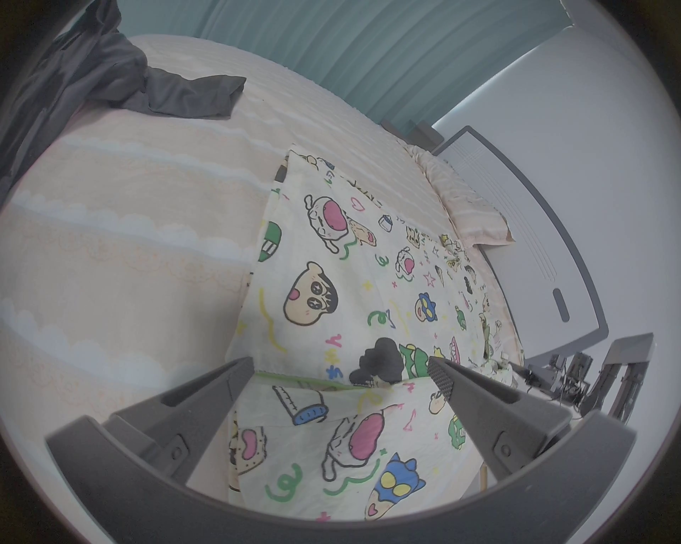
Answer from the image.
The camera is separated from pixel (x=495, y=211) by 71.9 centimeters.
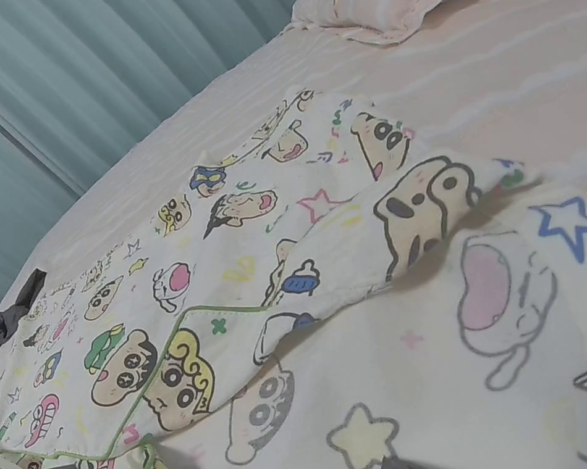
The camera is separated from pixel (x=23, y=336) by 34.0 centimeters.
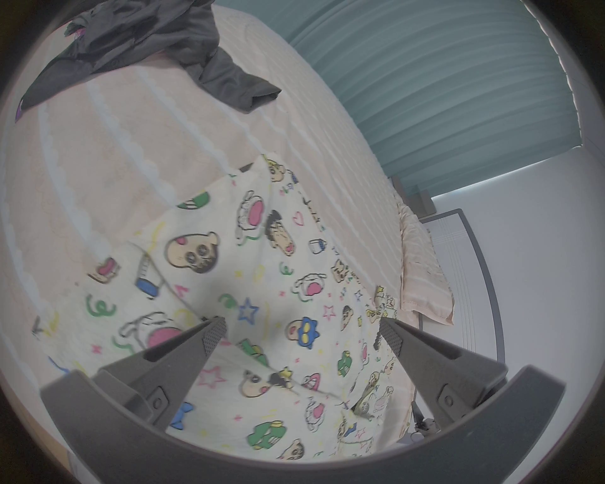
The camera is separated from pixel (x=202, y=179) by 15.3 centimeters.
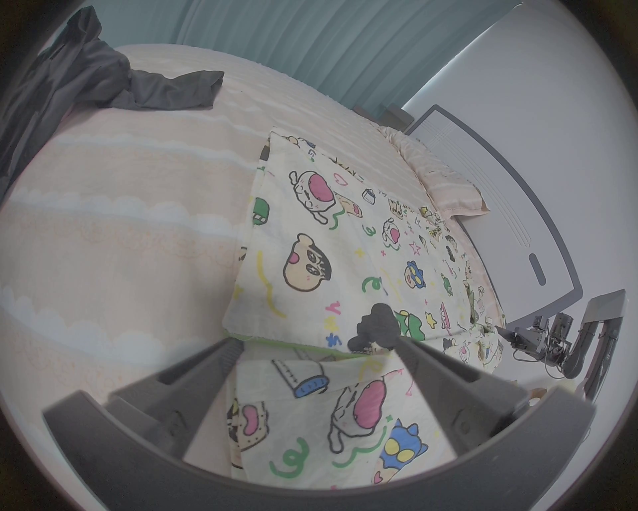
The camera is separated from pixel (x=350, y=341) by 10.1 centimeters.
